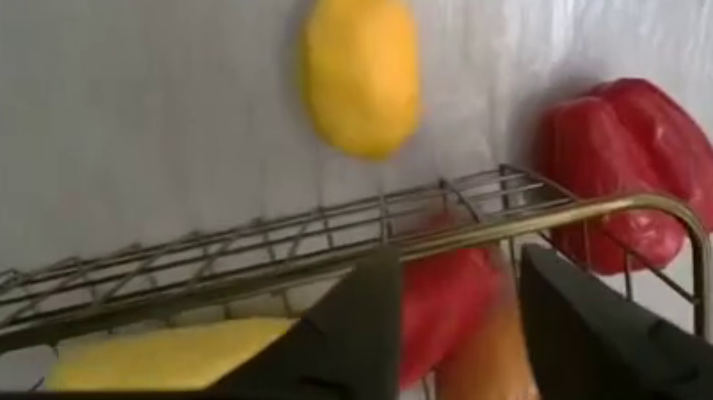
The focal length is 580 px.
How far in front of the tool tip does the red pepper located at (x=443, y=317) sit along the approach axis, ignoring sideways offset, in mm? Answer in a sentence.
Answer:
Depth-wise, along the approach, the red pepper located at (x=443, y=317) lies in front of the fingers by 101 millimeters.
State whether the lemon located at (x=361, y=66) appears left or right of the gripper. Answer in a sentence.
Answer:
Horizontally, the lemon located at (x=361, y=66) is offset from the gripper to the left.
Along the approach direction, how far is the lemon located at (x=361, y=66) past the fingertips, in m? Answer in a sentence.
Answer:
The approach depth from the fingertips to the lemon located at (x=361, y=66) is about 0.115 meters.
